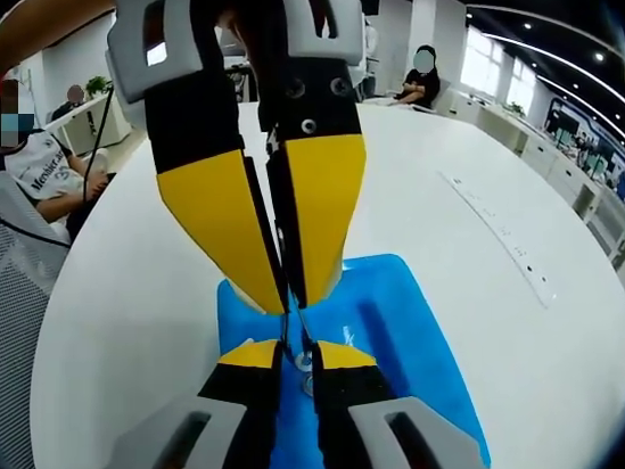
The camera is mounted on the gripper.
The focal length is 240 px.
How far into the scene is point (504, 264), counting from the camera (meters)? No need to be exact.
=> 0.23m.
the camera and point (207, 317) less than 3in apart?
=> No.
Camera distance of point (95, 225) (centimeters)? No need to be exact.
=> 22cm.
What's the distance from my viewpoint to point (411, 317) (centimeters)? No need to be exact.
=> 14cm.
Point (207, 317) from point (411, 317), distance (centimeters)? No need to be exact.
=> 15cm.
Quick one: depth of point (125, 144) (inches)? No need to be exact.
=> 90in.
